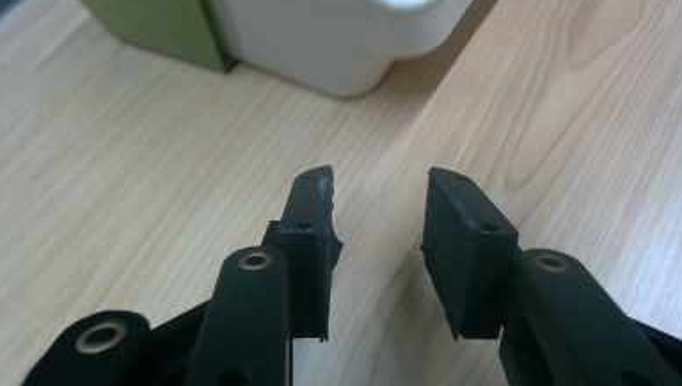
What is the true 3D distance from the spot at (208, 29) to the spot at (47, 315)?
14.2 centimetres
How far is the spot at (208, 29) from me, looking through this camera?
17.3 centimetres
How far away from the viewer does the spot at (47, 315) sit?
16.5 centimetres
